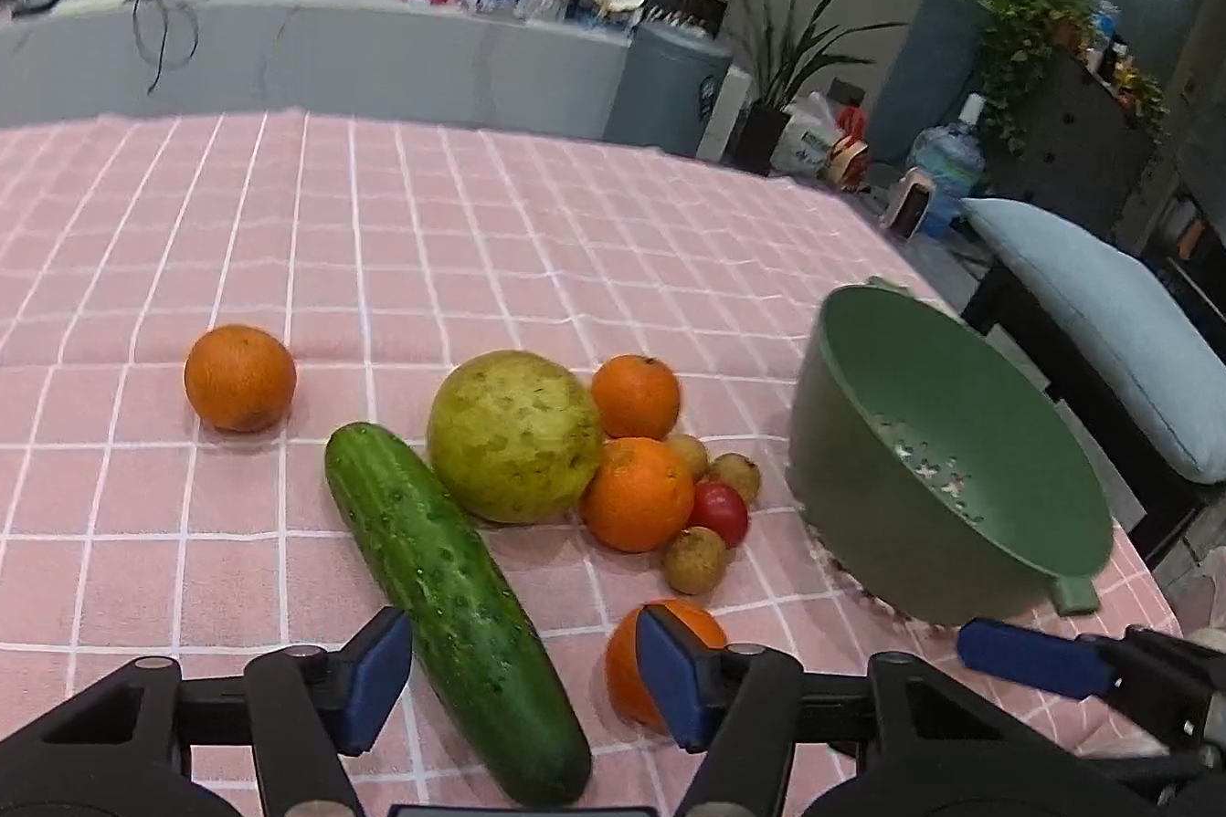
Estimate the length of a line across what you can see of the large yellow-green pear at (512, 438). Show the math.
Physical size ≈ 6.4 cm
Edge pixels: (434, 399), (593, 478)
Size in pixels = √((593 - 434)² + (478 - 399)²) = 178 px
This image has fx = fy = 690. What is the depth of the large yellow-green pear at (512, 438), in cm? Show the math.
Depth = focal length × physical size / size in pixels = 690 × 6.4 / 178 = 24.8 cm
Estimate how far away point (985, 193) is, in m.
2.102
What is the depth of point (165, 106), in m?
1.316
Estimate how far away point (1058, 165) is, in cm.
199.2
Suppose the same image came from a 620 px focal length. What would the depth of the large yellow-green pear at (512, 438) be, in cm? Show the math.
Depth = focal length × physical size / size in pixels = 620 × 6.4 / 178 = 22.3 cm
